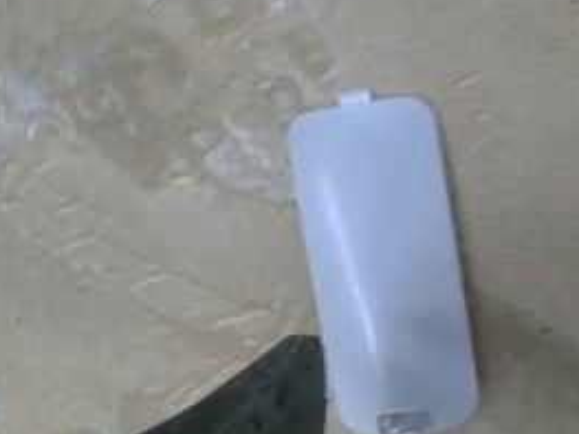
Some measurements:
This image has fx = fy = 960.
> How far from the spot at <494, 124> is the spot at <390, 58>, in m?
0.022 metres
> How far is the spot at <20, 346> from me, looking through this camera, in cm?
20.9 centimetres
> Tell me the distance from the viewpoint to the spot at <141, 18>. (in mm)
181 millimetres
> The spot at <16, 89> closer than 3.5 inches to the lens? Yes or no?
No
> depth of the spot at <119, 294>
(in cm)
19.8 centimetres
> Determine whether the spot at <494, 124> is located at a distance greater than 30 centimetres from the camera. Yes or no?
No
